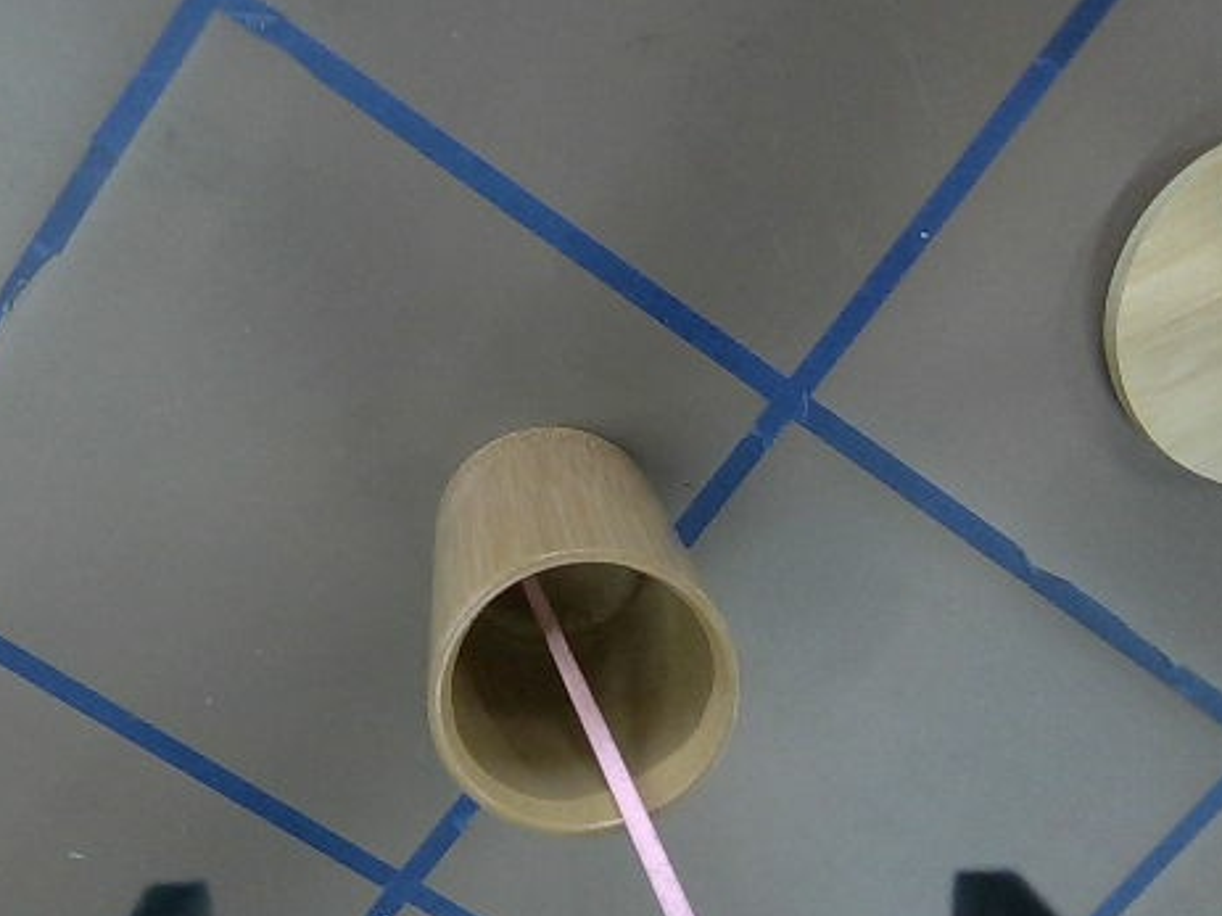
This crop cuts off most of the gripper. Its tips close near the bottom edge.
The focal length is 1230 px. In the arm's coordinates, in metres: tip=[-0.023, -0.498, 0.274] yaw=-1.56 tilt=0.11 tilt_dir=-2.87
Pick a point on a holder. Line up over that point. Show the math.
Holder: at (531, 500)
Spot straight below the gripper: (511, 551)
Offset right in the image ≈ 0.008 m
Offset up in the image ≈ 0.005 m
Image right, in the arm's axes = (cos(yaw), sin(yaw)) = (cos(-1.56), sin(-1.56)) = (0.011, -1.000)
Image up, in the arm's axes = (-sin(yaw), cos(yaw)) = (1.000, 0.011)
Move = offset right × image right + offset up × image up = 0.008 × (0.011, -1.000) + 0.005 × (1.000, 0.011) = (0.005, -0.008) m
Goal = tip + move = (-0.023, -0.498) + (0.005, -0.008) = (-0.018, -0.506) m
Length of the move = √(0.005² + (-0.008)²) = 0.009 m
Lined up before moving (within 0.02 m)? 0.009 < 0.02, so yes
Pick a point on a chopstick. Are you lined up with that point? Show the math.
Chopstick: at (671, 898)
Spot straight below the gripper: (511, 551)
Offset right in the image ≈ 0.035 m
Offset up in the image ≈ -0.077 m
Image right, in the arm's axes = (cos(yaw), sin(yaw)) = (cos(-1.56), sin(-1.56)) = (0.011, -1.000)
Image up, in the arm's axes = (-sin(yaw), cos(yaw)) = (1.000, 0.011)
Move = offset right × image right + offset up × image up = 0.035 × (0.011, -1.000) + (-0.077) × (1.000, 0.011) = (-0.077, -0.036) m
Goal = tip + move = (-0.023, -0.498) + (-0.077, -0.036) = (-0.100, -0.534) m
Length of the move = √((-0.077)² + (-0.036)²) = 0.085 m
Lined up (within 0.02 m)? 0.085 ≥ 0.02, so no
